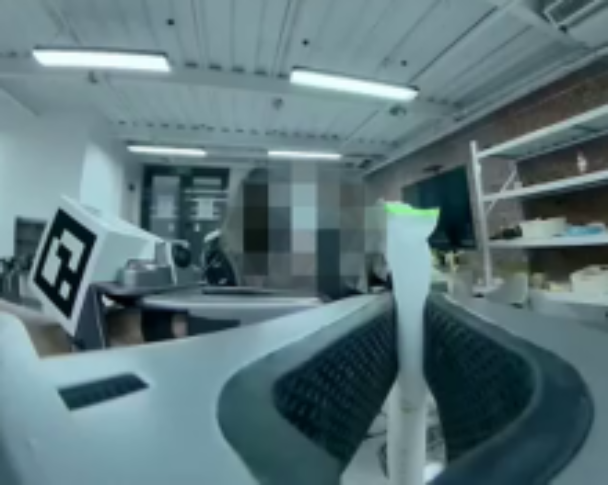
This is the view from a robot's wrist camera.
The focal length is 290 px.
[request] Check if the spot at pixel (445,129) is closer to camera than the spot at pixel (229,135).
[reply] yes
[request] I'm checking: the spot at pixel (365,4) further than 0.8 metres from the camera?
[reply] yes
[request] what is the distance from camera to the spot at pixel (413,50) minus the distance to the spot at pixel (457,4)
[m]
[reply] around 0.68 metres
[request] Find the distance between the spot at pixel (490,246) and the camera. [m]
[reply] around 2.19 metres
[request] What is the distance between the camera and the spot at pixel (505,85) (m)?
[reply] around 2.39 metres
